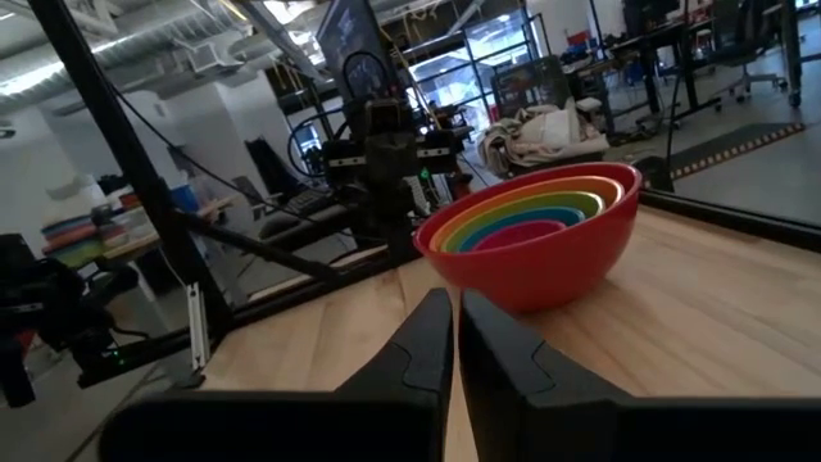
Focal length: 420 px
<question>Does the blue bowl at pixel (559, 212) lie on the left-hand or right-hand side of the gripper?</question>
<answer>Right</answer>
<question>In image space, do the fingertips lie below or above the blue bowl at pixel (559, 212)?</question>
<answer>Below</answer>
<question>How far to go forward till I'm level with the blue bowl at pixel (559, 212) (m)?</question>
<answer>0.390 m</answer>
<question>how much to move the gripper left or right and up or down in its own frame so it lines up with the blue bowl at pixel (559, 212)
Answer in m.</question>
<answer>Right 0.169 m, down 0.099 m</answer>
